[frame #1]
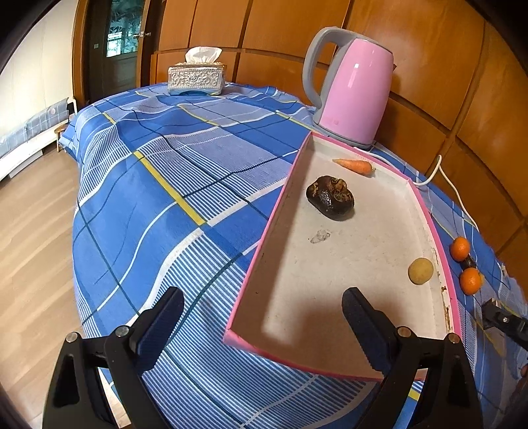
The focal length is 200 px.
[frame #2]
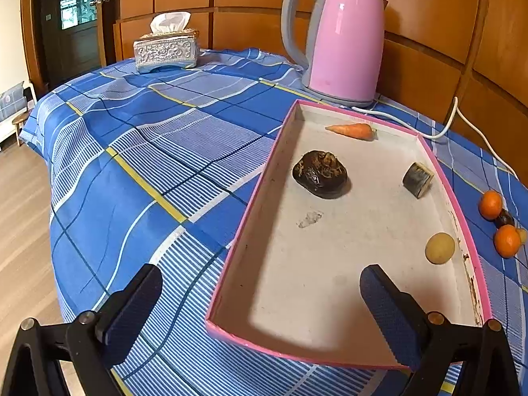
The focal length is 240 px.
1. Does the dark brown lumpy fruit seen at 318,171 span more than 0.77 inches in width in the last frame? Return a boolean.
True
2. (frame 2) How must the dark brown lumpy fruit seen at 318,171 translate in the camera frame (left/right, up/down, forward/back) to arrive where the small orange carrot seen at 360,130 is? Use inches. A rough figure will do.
Right: 3 inches / up: 3 inches / forward: 4 inches.
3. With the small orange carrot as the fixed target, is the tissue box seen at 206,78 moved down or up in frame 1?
Down.
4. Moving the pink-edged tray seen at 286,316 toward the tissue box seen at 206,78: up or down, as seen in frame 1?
Up.
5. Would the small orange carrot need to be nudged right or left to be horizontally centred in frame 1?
Left.
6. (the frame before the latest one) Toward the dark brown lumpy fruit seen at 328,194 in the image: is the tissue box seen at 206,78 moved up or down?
Down.
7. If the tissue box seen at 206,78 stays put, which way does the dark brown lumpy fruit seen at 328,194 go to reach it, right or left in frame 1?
Left.
